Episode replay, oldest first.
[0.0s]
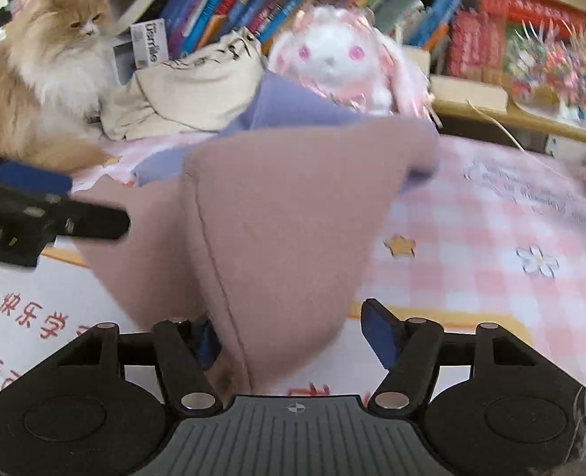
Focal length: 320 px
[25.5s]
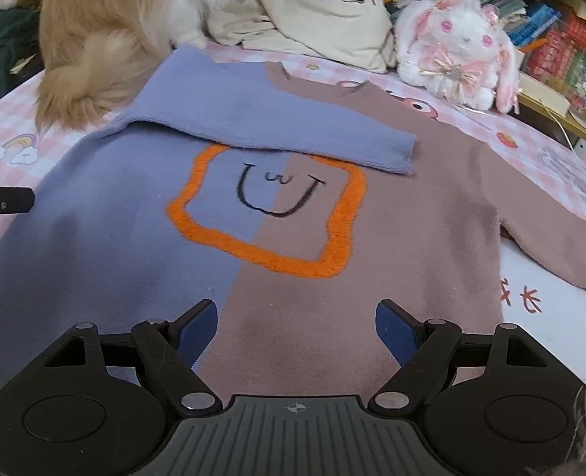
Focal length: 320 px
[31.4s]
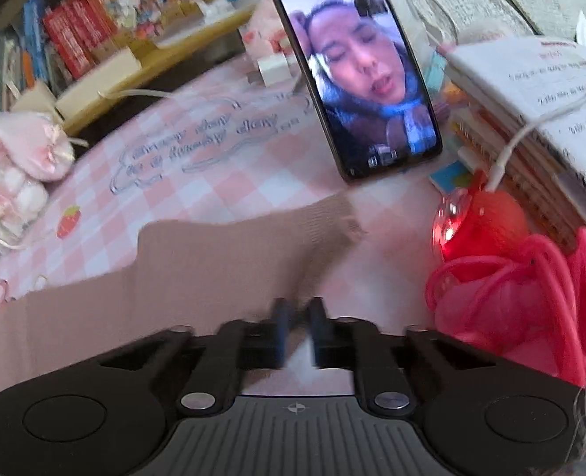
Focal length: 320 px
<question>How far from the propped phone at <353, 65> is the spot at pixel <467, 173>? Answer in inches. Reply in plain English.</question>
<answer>Around 4.1 inches.</answer>
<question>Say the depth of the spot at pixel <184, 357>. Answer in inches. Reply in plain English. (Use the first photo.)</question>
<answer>It's about 2.9 inches away.</answer>
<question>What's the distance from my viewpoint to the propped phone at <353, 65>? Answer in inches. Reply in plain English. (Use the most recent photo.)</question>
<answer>The camera is 7.5 inches from the propped phone at <353, 65>.</answer>
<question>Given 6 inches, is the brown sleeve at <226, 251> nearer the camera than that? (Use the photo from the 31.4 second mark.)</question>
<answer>No.</answer>
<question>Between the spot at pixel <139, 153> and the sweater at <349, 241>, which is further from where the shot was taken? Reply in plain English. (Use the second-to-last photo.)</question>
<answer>That's the spot at pixel <139, 153>.</answer>
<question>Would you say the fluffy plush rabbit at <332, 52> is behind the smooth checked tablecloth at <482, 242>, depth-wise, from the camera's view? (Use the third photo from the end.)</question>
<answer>Yes.</answer>
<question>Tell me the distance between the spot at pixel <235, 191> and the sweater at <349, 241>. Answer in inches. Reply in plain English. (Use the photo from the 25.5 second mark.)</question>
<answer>Best guess: 3.7 inches.</answer>
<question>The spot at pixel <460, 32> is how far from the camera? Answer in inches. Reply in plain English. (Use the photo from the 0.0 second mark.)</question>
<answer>Close to 15.1 inches.</answer>
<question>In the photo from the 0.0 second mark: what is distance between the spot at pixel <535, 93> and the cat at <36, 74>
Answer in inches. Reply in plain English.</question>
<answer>~29.7 inches</answer>
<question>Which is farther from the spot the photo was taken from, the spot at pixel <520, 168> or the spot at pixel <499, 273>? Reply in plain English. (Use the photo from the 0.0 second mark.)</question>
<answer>The spot at pixel <520, 168> is farther.</answer>
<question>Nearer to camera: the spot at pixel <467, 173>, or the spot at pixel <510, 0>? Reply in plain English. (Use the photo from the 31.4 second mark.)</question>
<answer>Going with the spot at pixel <467, 173>.</answer>
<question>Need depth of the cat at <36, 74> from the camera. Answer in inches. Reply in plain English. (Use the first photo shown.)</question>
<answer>Around 12.7 inches.</answer>
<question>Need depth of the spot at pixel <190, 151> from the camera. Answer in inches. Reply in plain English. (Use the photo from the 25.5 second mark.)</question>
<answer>The depth is 10.9 inches.</answer>
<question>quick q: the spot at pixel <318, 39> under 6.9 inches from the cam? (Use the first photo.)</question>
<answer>No.</answer>
